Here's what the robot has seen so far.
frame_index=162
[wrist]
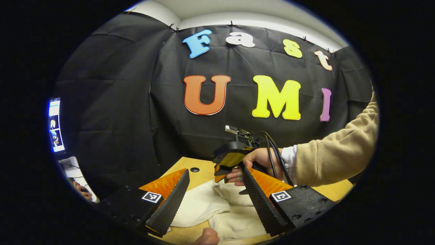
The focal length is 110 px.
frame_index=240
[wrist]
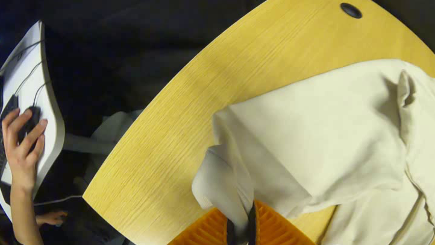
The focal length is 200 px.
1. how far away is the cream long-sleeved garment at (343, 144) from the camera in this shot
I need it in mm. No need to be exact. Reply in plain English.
The photo places the cream long-sleeved garment at (343, 144) at a depth of 206 mm.
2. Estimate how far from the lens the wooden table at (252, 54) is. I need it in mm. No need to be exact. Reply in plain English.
In camera coordinates, the wooden table at (252, 54) has a depth of 255 mm.
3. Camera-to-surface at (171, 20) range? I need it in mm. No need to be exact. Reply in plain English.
Judging by eye, the surface at (171, 20) is 604 mm from the camera.
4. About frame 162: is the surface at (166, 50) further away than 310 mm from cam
Yes.
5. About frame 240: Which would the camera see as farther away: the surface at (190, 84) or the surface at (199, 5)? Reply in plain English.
Between the surface at (190, 84) and the surface at (199, 5), the more distant from the lens is the surface at (199, 5).
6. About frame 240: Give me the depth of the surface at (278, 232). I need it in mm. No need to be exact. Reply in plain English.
From where the picture was taken, the surface at (278, 232) is about 93 mm away.
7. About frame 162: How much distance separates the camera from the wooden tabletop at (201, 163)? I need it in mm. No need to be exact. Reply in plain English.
The wooden tabletop at (201, 163) appears at a camera distance of 653 mm.
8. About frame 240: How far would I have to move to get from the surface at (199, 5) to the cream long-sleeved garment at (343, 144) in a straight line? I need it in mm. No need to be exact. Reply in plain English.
A string stretched from the surface at (199, 5) to the cream long-sleeved garment at (343, 144) would measure 666 mm.
